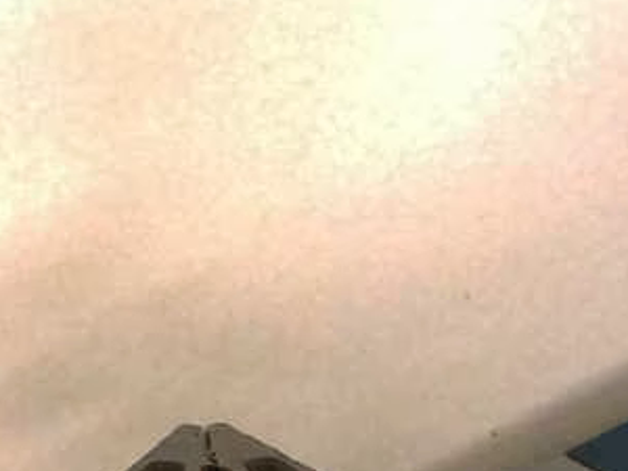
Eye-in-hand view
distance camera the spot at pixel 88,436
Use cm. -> Close to 23.2 centimetres.
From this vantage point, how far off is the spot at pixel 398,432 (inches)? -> Roughly 9.8 inches from the viewpoint.
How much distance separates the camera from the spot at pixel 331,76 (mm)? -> 245 millimetres, roughly.
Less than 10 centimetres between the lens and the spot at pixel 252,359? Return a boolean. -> False
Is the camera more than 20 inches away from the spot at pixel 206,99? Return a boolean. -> False
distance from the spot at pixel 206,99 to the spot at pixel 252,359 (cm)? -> That's roughly 6.9 centimetres.
